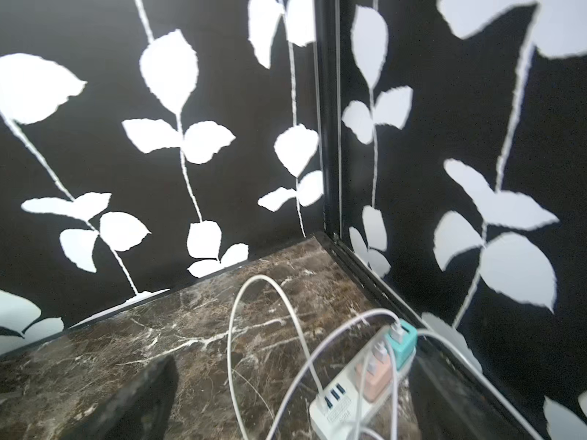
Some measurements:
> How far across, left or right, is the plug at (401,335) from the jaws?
For the plug at (401,335): 12.6 cm right.
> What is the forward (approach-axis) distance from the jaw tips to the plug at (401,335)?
Roughly 13.7 cm.
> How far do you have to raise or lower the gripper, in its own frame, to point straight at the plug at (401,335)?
Go 14.1 cm down.
